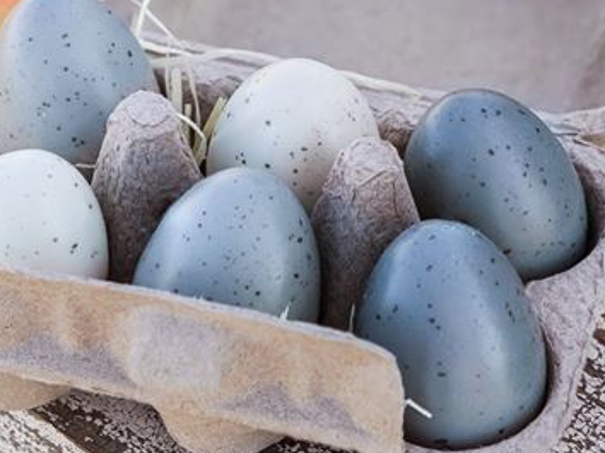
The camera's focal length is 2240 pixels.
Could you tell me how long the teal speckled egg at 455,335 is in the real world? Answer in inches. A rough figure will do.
The longest side of the teal speckled egg at 455,335 is approximately 2 inches.
